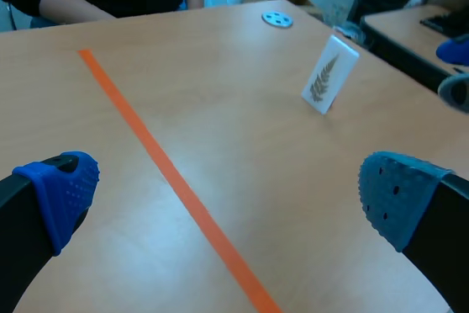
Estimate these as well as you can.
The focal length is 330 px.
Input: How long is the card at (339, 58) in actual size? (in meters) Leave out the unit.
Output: 0.107
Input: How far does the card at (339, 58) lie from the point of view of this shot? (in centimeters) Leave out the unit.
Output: 49.8
